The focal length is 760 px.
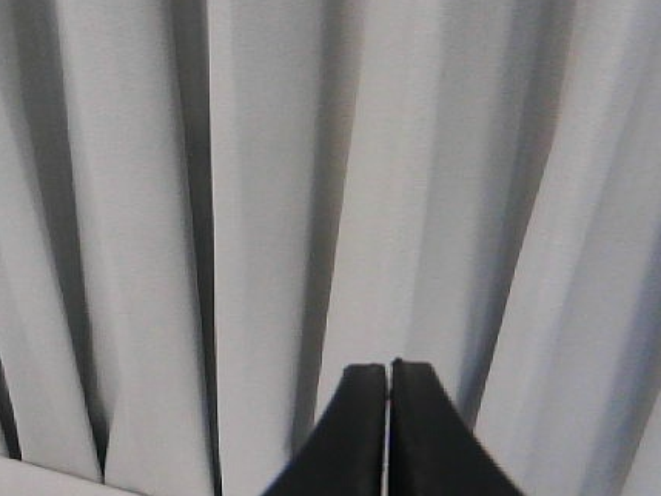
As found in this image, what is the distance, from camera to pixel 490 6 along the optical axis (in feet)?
1.42

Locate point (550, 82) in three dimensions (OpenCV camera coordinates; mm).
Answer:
(143, -107, 482)

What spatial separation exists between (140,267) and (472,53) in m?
0.30

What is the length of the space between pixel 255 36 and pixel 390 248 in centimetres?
15.9

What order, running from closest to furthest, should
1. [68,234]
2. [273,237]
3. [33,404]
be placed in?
[273,237] < [68,234] < [33,404]

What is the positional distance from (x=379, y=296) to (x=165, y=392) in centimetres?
23.9

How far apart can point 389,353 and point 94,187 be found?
0.24 meters

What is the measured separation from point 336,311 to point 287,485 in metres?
0.48

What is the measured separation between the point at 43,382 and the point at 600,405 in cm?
47.7

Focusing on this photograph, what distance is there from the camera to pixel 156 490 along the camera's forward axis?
2.439 feet

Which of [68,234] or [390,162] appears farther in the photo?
[68,234]

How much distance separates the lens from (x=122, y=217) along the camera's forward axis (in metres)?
0.57

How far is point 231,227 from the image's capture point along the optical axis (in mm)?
537

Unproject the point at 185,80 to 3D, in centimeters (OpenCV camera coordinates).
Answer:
(-10.5, -12.2, 56.1)

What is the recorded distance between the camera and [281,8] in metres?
0.47

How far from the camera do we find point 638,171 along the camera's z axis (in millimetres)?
454

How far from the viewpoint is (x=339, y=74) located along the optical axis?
522 mm

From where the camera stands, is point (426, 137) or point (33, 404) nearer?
point (426, 137)

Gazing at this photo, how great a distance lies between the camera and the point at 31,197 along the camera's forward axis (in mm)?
601

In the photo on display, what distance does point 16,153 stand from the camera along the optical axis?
0.58 meters

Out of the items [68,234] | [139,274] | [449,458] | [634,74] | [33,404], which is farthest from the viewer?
[33,404]

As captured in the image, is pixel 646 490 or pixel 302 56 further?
pixel 646 490

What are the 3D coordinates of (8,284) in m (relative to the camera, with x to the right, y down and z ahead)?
(-0.260, 0.029, 0.642)
